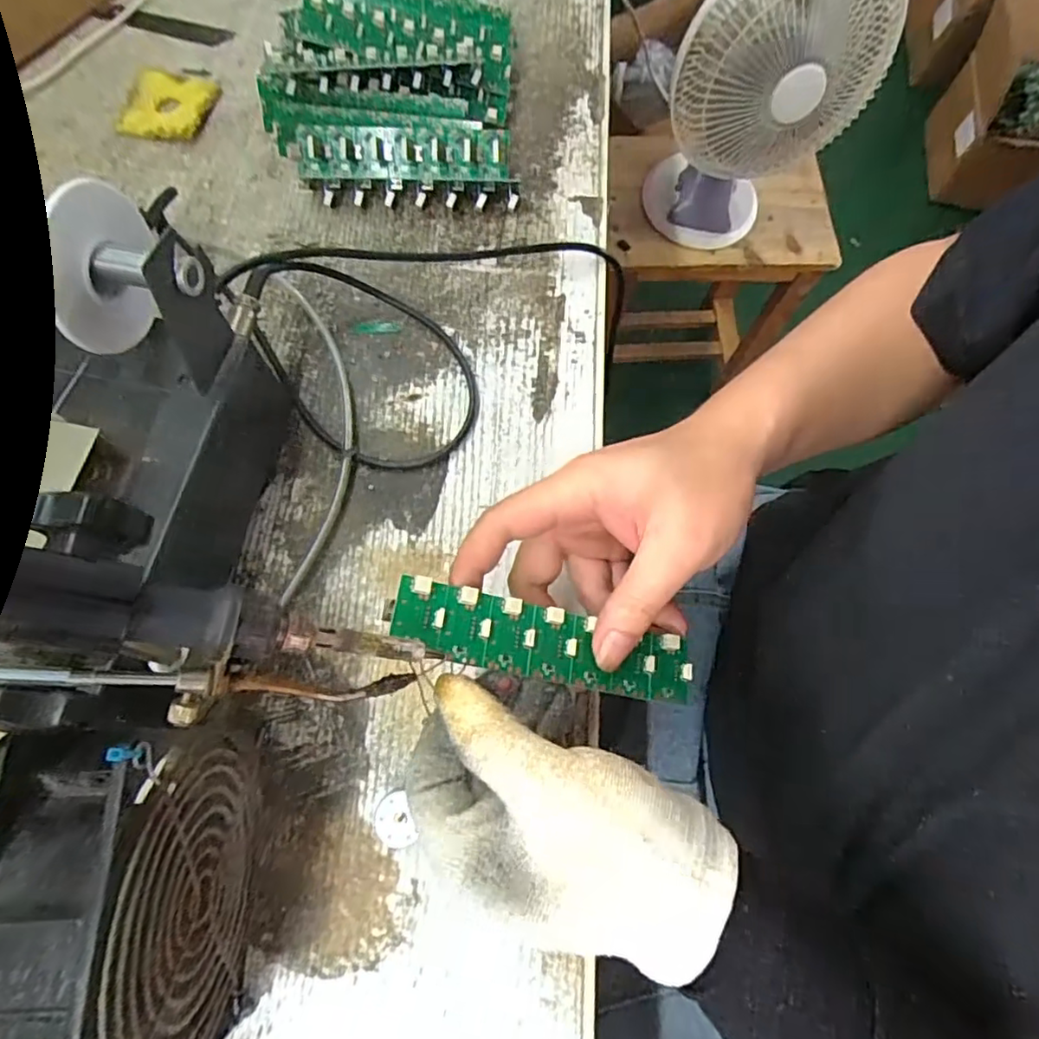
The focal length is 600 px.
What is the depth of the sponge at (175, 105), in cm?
42.2
